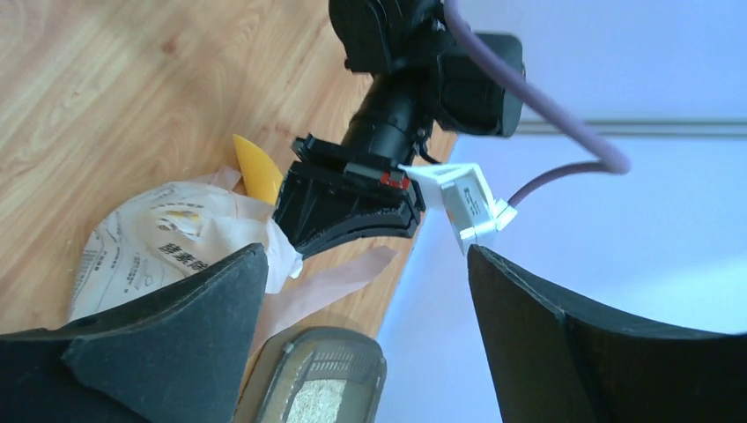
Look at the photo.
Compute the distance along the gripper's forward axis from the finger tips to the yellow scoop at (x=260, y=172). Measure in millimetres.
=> 229 mm in the pointing direction.
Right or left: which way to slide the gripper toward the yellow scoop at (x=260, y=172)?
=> For the yellow scoop at (x=260, y=172), it's left.
